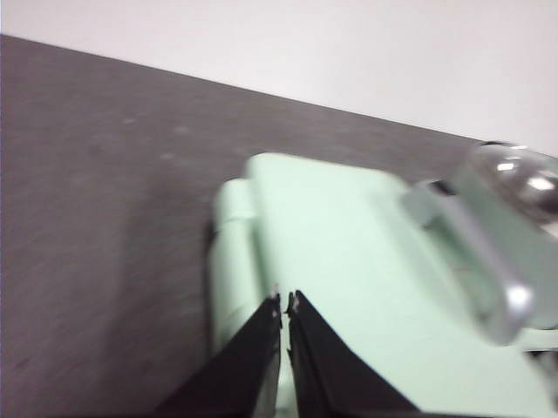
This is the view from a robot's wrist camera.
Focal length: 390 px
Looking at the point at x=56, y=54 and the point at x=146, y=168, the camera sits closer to the point at x=146, y=168.
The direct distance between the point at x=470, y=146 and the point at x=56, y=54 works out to seventy-nine centimetres.
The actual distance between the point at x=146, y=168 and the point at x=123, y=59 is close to thirty centimetres.
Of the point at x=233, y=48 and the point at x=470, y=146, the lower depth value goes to the point at x=233, y=48.
